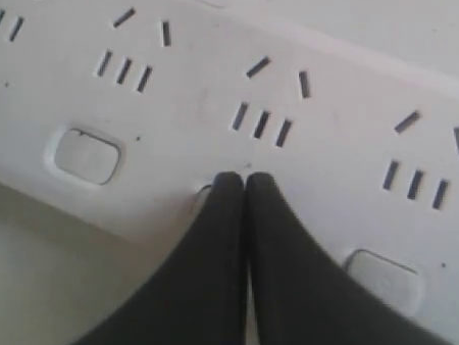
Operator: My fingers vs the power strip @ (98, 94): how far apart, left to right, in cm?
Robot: 3.2cm left
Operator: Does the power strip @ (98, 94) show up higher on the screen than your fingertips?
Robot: Yes
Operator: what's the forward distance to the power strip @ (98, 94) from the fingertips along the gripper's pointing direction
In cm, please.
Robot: Around 1.2cm
